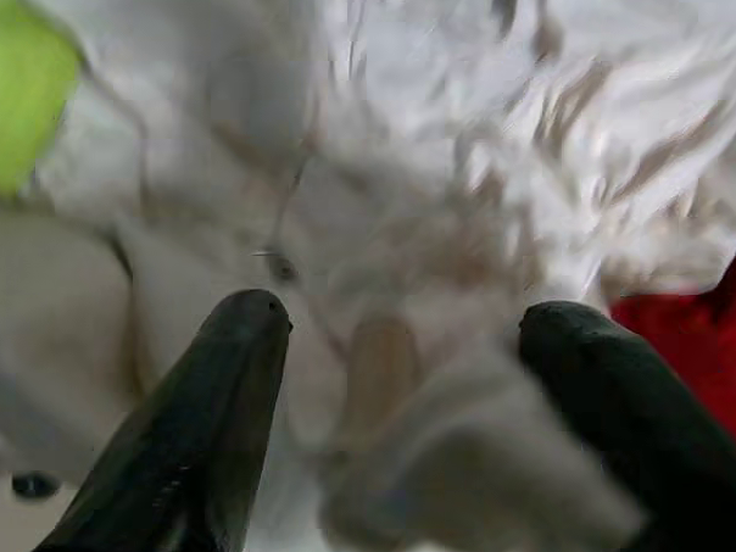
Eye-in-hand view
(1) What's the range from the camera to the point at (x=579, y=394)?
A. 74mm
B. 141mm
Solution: A. 74mm
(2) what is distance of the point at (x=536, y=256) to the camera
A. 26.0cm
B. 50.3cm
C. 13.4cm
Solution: C. 13.4cm
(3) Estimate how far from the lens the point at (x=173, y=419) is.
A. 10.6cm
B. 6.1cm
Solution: B. 6.1cm
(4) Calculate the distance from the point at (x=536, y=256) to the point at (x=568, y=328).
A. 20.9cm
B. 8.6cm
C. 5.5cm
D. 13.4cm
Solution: C. 5.5cm
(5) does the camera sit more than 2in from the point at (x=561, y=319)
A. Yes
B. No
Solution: A. Yes
